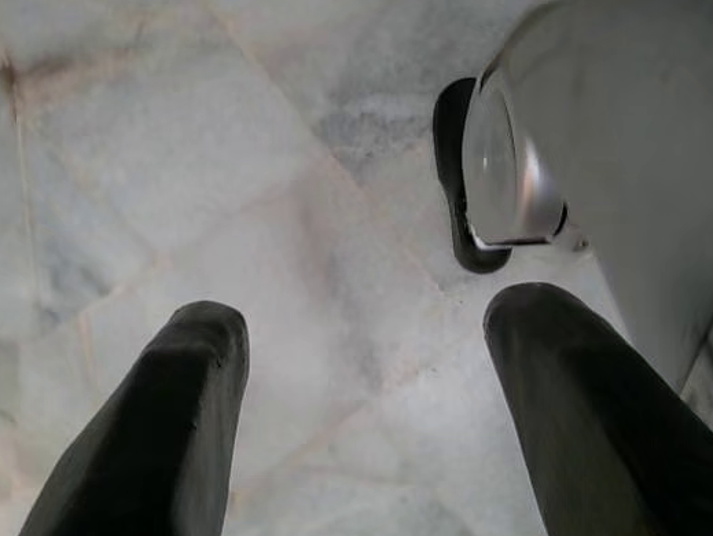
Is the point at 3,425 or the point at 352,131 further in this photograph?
the point at 3,425

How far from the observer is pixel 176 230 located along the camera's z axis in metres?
0.607

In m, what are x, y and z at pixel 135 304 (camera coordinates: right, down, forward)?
(-0.251, 0.042, 0.624)

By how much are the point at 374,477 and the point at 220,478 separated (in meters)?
0.599

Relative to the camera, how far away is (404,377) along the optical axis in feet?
2.014

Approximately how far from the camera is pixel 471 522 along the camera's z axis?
2.071 ft

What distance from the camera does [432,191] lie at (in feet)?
1.910

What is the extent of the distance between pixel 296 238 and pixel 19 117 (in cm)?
32.9

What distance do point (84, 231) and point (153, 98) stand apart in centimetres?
16.7

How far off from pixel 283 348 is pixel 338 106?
26.5 centimetres

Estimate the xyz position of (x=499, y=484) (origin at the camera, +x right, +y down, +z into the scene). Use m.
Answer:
(0.160, 0.242, 0.621)

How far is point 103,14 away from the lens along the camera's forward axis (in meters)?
0.574

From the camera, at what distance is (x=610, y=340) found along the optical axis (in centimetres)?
7.8

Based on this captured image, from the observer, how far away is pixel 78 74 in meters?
0.585

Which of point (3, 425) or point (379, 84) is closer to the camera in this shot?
point (379, 84)

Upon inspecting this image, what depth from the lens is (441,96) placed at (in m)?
0.560

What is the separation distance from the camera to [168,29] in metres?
0.572

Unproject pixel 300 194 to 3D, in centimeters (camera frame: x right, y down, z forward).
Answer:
(-5.9, -7.7, 59.2)

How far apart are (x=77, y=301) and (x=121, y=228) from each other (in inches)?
4.07

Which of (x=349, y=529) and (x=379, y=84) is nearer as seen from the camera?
(x=379, y=84)
